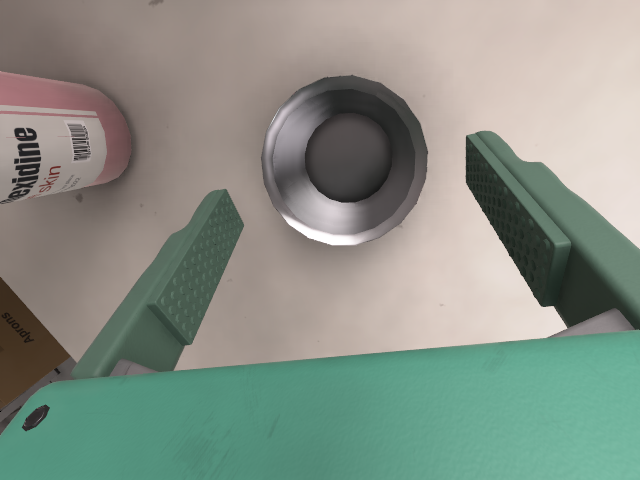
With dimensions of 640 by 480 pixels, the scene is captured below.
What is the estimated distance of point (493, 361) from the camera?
43mm

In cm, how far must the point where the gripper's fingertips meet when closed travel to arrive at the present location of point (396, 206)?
3.3

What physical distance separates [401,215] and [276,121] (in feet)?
0.25

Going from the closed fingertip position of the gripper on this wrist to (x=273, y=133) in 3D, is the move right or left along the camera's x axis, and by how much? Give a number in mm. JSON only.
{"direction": "left", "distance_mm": 32}

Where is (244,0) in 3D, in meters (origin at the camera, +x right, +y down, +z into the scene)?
(-0.041, -0.131, 0.175)

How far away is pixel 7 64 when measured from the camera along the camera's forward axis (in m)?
0.21

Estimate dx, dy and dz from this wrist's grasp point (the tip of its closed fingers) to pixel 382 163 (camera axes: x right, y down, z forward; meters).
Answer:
(0.027, -0.021, 0.046)

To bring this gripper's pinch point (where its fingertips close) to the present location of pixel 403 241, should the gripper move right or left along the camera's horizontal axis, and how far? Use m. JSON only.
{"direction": "right", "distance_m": 0.044}

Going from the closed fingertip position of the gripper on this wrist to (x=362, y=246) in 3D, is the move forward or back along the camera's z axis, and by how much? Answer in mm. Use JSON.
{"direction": "forward", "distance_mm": 66}

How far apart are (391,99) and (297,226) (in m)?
0.07

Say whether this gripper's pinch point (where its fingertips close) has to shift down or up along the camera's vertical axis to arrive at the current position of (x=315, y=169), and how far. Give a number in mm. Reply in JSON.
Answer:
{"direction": "up", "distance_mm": 19}

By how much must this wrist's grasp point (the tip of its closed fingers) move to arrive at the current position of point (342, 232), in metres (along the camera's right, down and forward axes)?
(0.002, 0.020, 0.023)

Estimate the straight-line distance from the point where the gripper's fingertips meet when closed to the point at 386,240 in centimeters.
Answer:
7.5

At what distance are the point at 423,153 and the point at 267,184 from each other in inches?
3.00

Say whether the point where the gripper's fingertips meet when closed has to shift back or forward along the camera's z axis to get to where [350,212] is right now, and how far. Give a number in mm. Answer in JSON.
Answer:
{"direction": "forward", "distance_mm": 44}

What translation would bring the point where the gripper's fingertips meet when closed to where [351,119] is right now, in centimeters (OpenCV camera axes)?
(0.8, -4.5, 4.1)

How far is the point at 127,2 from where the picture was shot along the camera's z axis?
184mm

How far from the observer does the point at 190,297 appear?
109 millimetres

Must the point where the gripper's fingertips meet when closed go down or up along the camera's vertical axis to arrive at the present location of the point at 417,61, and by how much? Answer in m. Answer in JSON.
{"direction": "up", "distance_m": 0.072}

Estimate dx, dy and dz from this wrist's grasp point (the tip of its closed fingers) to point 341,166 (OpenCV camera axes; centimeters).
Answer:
(0.3, -2.0, 5.0)
